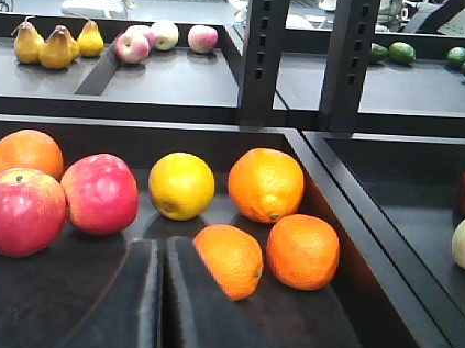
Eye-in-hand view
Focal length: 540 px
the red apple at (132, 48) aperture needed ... 7.7 cm
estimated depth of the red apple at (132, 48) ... 125.6 cm
